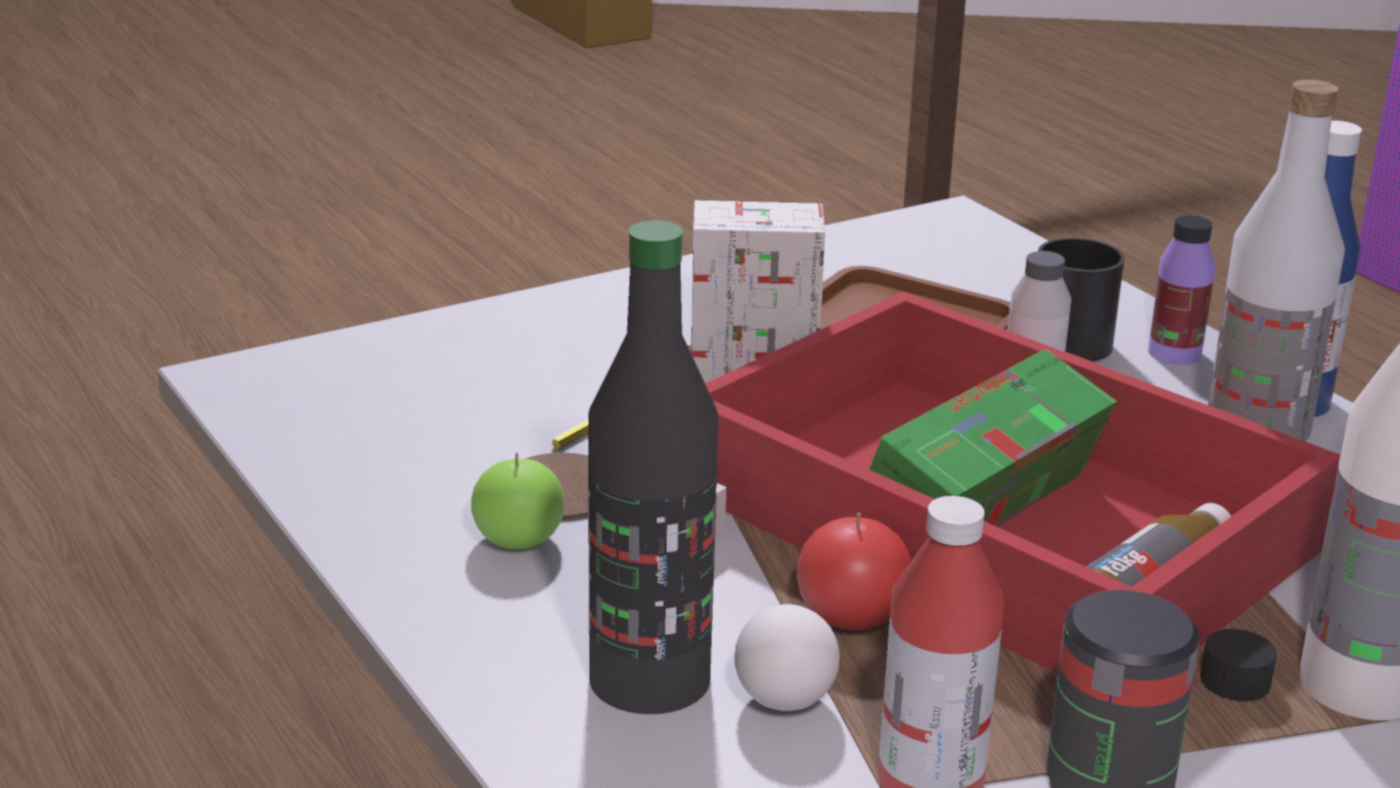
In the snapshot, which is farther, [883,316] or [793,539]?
[883,316]

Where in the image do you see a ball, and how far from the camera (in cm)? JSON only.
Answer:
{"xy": [786, 657], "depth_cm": 118.1}

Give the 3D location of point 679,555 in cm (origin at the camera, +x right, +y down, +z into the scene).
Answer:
(-1.2, 9.4, 116.5)

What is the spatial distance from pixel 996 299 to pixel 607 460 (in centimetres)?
67.7

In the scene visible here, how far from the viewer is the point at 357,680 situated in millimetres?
2289

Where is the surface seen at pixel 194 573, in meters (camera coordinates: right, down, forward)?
(-0.628, 0.223, 2.483)

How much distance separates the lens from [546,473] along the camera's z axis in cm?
136.4

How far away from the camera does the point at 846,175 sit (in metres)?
3.77

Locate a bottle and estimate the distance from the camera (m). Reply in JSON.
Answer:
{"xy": [652, 498], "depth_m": 1.143}

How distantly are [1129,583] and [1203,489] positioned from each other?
0.663ft

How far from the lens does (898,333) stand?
5.200 ft

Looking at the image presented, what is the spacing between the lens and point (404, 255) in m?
3.38

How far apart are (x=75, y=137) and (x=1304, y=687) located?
312.5 cm

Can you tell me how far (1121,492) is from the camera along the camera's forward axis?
1.46 metres

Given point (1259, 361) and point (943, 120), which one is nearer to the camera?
point (1259, 361)

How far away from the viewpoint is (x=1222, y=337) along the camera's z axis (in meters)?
1.44

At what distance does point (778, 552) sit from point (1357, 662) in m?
0.39

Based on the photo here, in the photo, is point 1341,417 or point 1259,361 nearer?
point 1259,361

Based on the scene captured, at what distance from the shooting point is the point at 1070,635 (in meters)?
1.11
